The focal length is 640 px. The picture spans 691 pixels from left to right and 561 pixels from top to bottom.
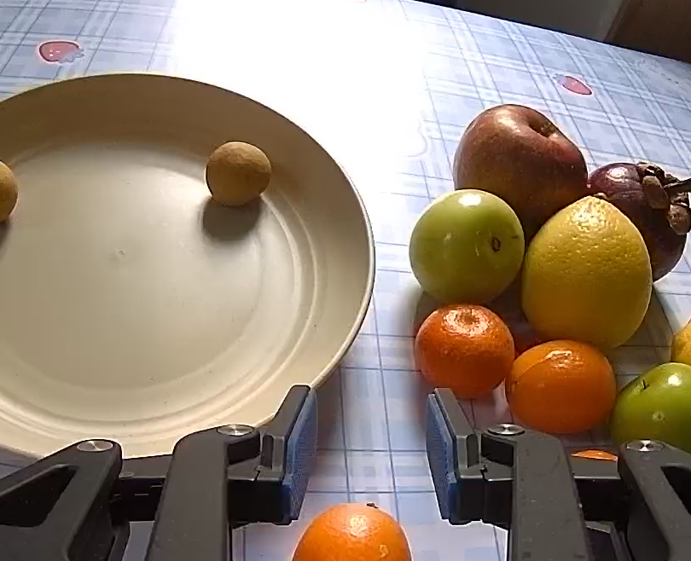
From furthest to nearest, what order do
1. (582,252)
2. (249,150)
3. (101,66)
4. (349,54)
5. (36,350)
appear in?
(349,54) → (101,66) → (249,150) → (582,252) → (36,350)

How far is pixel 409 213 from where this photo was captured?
11.84 inches

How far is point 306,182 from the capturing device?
0.274 meters

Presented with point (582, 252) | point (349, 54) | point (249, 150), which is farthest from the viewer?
point (349, 54)

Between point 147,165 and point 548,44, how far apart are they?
1.149 ft

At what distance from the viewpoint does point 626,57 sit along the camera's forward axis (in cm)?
50.0

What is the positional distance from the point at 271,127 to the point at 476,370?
14.2 centimetres

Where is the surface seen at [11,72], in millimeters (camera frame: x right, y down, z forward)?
(-189, -114, 311)

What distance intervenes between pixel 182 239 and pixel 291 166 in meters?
0.059

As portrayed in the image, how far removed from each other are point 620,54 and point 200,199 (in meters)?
0.418

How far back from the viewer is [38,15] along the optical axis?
0.354 meters

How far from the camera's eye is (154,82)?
0.930 feet

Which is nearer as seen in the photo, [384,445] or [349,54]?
[384,445]

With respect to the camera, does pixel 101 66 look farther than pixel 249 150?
Yes

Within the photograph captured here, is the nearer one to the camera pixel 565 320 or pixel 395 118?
pixel 565 320

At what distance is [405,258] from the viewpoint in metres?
0.282

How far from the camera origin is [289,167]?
0.910 ft

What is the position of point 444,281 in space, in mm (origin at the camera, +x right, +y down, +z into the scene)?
(38, 1, 247)

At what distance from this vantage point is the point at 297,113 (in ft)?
1.096

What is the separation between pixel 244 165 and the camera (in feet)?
0.847

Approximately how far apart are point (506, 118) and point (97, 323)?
190mm

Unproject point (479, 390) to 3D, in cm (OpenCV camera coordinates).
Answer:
(4.9, 4.0, 22.8)

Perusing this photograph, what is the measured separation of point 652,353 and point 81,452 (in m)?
0.261
